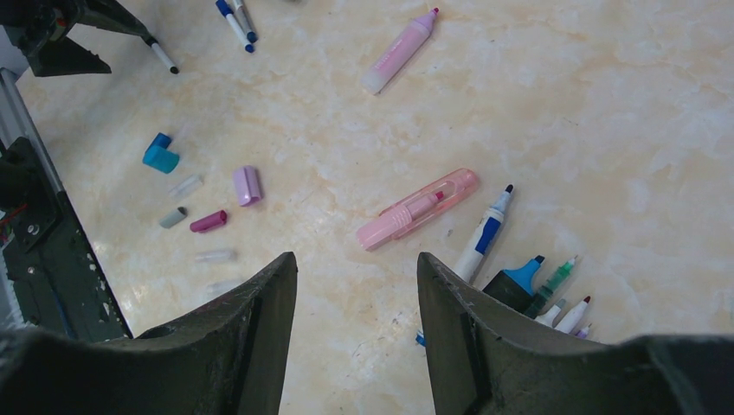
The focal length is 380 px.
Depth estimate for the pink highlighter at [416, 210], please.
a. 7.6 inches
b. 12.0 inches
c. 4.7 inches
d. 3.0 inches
b.
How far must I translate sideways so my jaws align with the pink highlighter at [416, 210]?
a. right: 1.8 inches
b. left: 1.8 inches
a.
